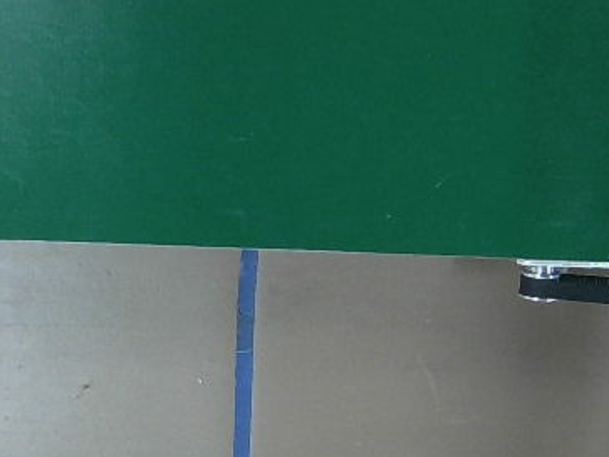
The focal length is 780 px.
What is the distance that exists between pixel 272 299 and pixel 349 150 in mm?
121

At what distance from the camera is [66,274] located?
0.44m

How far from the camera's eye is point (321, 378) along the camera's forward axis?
461mm

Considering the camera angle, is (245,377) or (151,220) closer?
(151,220)

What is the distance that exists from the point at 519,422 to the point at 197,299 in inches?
8.12

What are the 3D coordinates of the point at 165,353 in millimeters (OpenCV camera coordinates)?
(-82, 74, 454)

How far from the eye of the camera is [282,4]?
358 millimetres

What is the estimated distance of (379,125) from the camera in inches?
14.47

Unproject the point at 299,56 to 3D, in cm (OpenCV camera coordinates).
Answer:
(-0.2, -7.9, 36.1)

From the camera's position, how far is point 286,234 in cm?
37.2

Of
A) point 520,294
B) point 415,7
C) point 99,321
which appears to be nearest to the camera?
point 415,7

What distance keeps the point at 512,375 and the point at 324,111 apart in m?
0.21

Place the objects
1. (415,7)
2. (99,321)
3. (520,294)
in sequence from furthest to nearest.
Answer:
(99,321) > (520,294) > (415,7)

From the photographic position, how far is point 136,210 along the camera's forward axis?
367 mm

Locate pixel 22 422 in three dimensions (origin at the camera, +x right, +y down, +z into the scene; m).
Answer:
(-0.168, 0.116, 0.456)

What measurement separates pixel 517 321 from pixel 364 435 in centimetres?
11.3

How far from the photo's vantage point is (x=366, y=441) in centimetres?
46.8

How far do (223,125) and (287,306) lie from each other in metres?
0.13

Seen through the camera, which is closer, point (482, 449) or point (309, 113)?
point (309, 113)

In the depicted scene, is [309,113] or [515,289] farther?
[515,289]

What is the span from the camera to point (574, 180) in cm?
37.6

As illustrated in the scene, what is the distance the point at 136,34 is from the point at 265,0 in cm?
6.1

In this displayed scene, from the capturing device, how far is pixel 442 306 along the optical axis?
458 mm
